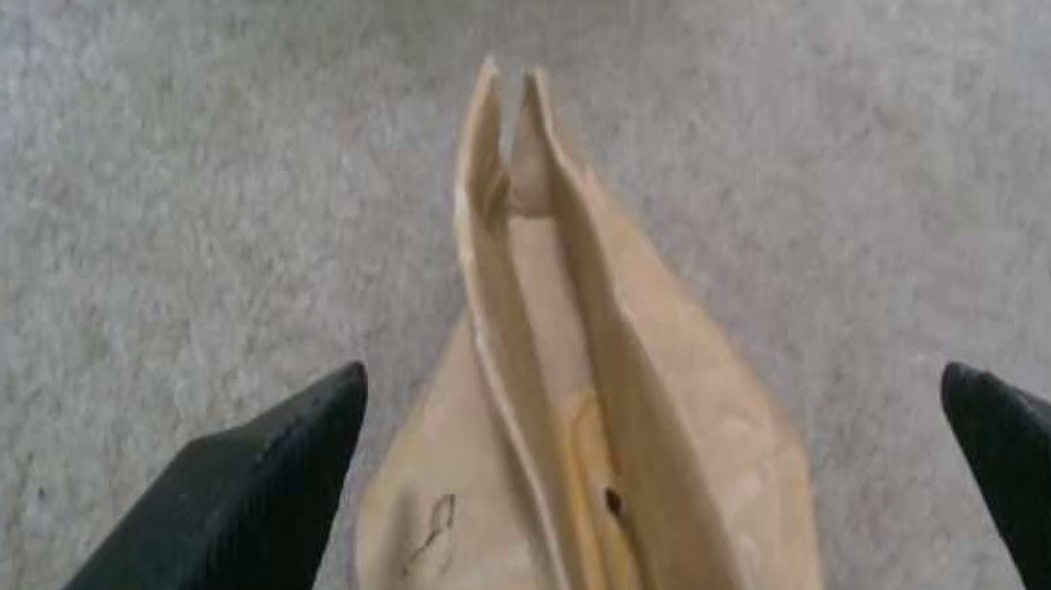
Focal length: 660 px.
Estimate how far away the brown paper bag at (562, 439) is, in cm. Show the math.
True size ≈ 9.2 cm
Endpoints: (390, 453), (786, 423)
Size in pixels = sqrt((786 - 390)^2 + (453 - 423)^2) = 397 px
Depth = focal length * true size / size in pixels = 660 * 9.2 / 397 = 15.3 cm
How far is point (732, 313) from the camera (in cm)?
20.0
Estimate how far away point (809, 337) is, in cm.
20.4
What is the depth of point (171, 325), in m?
0.160
